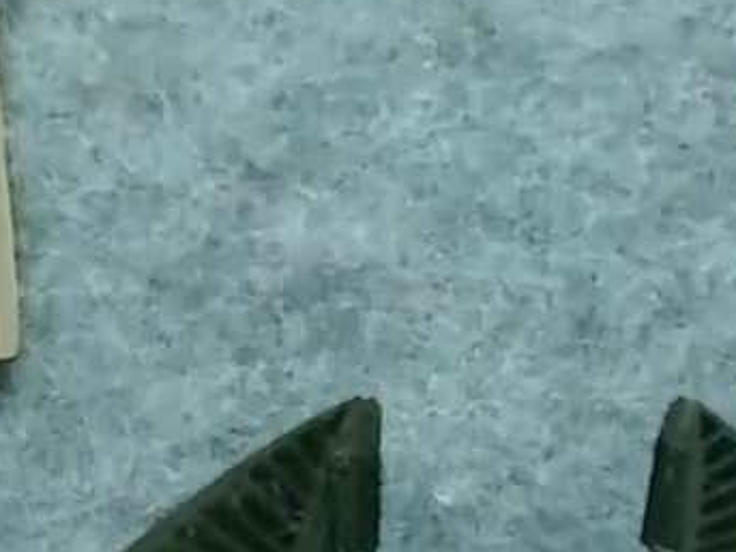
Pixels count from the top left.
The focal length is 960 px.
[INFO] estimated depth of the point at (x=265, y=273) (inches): 5
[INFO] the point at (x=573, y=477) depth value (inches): 5
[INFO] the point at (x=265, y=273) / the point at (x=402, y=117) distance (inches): 1
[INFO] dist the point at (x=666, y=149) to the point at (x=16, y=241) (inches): 4
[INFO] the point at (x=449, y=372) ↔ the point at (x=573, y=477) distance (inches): 1
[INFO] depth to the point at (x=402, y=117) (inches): 5
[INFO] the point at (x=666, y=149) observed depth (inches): 5
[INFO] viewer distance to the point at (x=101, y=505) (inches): 5
